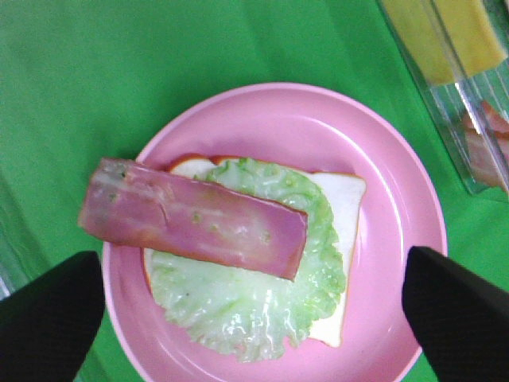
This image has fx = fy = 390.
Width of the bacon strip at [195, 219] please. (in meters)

Approximately 0.042 meters.

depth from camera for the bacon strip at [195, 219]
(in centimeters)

Approximately 21.9 centimeters.

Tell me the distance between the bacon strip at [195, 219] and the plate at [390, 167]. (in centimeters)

Approximately 13.3 centimeters.

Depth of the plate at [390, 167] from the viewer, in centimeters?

Approximately 26.1 centimeters.

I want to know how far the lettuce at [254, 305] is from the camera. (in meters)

Approximately 0.232 meters.

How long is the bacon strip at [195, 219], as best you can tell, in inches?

Approximately 4.9 inches.

